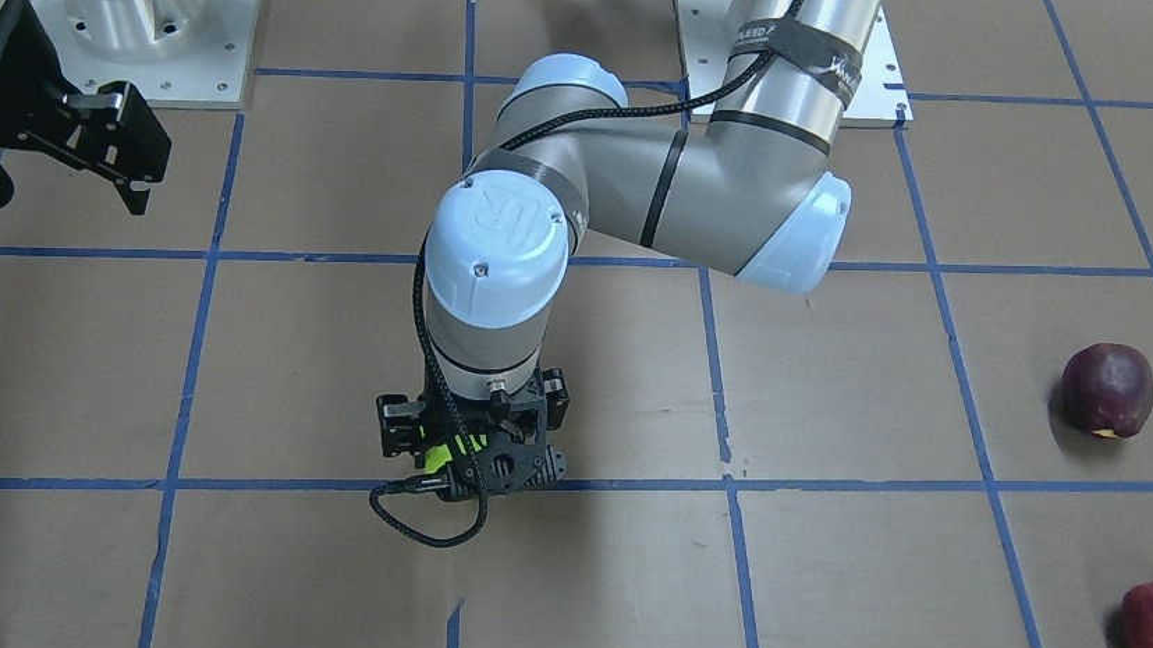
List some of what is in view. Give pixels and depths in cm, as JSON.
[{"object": "dark red apple", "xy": [1111, 393], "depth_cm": 85.9}]
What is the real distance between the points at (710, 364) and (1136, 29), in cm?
74.0
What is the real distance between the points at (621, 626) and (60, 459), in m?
0.505
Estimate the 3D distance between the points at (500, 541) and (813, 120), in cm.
44.3
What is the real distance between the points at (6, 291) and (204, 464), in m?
0.279
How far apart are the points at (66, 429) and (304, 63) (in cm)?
47.9
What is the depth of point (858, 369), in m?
0.935
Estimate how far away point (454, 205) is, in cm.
51.4
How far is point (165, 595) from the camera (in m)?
0.795
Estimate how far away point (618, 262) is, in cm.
98.1
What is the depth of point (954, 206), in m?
1.035
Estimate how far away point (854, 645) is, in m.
0.799
